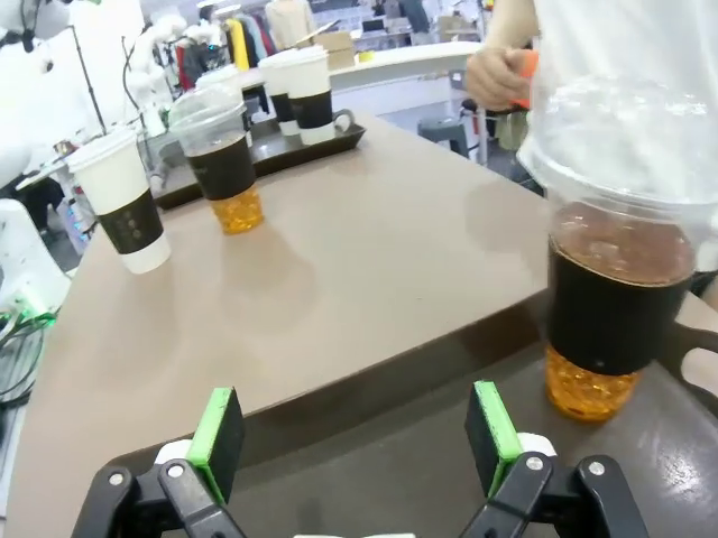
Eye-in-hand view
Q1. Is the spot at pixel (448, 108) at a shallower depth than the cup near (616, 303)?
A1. nope

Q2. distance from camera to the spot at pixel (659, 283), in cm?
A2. 13.0 centimetres

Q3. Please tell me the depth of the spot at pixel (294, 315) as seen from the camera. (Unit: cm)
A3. 33.6 centimetres

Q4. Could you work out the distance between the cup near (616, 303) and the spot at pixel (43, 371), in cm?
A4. 48.0 centimetres

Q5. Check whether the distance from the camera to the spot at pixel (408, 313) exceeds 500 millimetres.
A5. nope

